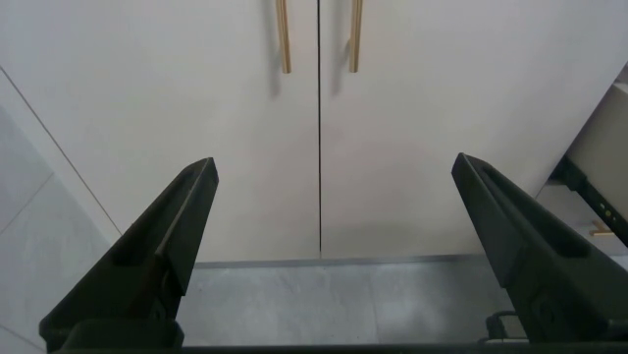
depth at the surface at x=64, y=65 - 14.2 in
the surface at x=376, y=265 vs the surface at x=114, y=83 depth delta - 14.2 in
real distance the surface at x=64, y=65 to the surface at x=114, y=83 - 2.1 in
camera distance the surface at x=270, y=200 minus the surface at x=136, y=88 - 5.1 in
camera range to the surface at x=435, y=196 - 20.1 in
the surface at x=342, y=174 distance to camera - 18.6 in
